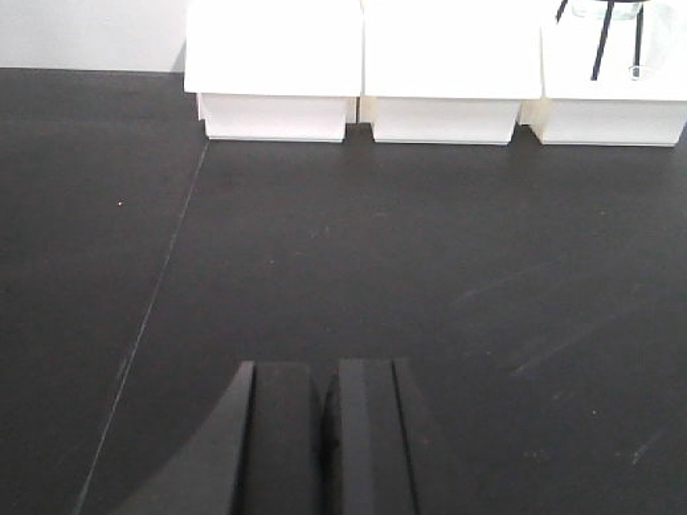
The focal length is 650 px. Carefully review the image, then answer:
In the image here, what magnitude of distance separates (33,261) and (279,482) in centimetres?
40.5

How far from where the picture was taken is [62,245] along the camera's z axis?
454 millimetres

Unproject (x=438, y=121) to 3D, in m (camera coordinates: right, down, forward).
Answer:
(0.090, -0.129, 0.619)

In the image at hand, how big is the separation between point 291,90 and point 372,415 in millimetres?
519

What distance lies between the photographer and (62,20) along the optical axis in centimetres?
76.1

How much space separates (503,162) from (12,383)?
1.444ft

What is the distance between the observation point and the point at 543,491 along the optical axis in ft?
0.981

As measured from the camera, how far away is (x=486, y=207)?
1.734 ft

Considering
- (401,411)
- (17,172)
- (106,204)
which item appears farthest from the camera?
(17,172)

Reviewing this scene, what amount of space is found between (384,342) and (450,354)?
0.124 ft

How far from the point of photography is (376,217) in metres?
0.506

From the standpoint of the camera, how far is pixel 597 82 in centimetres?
59.6

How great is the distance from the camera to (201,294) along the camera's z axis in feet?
1.352

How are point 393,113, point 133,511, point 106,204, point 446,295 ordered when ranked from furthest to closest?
1. point 393,113
2. point 106,204
3. point 446,295
4. point 133,511

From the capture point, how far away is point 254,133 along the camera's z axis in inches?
24.43

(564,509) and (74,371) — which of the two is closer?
(564,509)

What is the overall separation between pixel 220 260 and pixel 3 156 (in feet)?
0.877

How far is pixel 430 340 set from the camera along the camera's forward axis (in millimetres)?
383

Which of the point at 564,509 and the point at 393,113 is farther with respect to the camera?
the point at 393,113

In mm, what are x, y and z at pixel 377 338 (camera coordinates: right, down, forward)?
(20, 47, 383)

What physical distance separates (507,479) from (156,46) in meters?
0.667

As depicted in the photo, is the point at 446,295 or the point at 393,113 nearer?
the point at 446,295

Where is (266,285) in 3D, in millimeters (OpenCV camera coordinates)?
(-50, 18, 424)
